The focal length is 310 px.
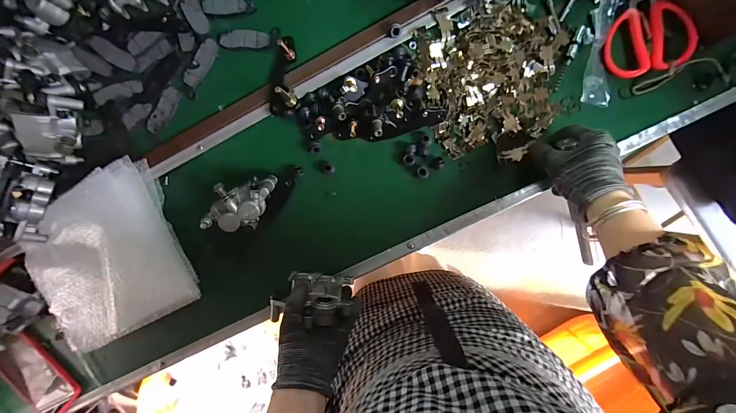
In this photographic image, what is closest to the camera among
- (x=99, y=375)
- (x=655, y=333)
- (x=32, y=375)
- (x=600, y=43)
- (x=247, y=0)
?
(x=655, y=333)

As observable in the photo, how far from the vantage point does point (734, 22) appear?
360mm

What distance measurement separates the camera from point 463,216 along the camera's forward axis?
1.445 feet

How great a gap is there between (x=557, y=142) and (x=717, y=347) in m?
0.236

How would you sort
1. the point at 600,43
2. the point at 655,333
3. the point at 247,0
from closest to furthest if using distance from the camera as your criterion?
the point at 655,333 → the point at 600,43 → the point at 247,0

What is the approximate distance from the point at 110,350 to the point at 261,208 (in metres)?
0.372

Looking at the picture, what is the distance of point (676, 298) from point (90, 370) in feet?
2.492

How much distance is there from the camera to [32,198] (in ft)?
1.374

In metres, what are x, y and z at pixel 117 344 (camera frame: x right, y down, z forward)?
(-0.416, 0.229, 0.516)

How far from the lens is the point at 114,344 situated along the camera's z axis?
512 millimetres

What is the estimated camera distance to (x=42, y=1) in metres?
0.392

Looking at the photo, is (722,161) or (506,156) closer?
(506,156)

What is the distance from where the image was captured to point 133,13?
417 millimetres

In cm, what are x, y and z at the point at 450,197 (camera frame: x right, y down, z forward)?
(11.6, -1.3, 44.0)

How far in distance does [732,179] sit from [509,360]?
1.837ft

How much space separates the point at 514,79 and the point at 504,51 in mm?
40

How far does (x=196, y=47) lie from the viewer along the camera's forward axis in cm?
45.9

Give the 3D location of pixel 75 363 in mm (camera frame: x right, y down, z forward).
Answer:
(-465, 250, 494)

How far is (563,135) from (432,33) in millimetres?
218

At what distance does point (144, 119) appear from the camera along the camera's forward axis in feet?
1.538

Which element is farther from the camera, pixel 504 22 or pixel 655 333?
pixel 504 22

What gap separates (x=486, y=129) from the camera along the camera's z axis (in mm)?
426

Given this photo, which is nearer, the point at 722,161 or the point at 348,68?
the point at 348,68
